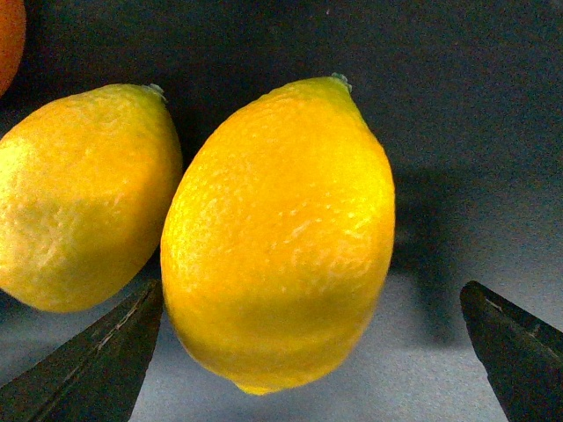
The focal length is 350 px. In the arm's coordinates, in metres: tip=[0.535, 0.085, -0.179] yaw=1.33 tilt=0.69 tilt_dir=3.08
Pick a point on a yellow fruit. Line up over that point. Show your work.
Yellow fruit: at (84, 194)
Where the gripper would land: (309, 293)
Gap right in the picture ≈ -0.059 m
Gap up in the picture ≈ 0.025 m
Picture right, in the arm's axes = (cos(yaw), sin(yaw)) = (cos(1.33), sin(1.33)) = (0.238, 0.971)
Picture up, in the arm's axes = (-sin(yaw), cos(yaw)) = (-0.971, 0.238)
Move = gap right × picture right + gap up × picture up = -0.059 × (0.238, 0.971) + 0.025 × (-0.971, 0.238) = (-0.038, -0.051) m
Goal = tip + move = (0.535, 0.085) + (-0.038, -0.051) = (0.497, 0.034) m
Distance to move = √((-0.038)² + (-0.051)²) = 0.064 m
Lined up already (within 0.02 m)? 0.064 ≥ 0.02, so no
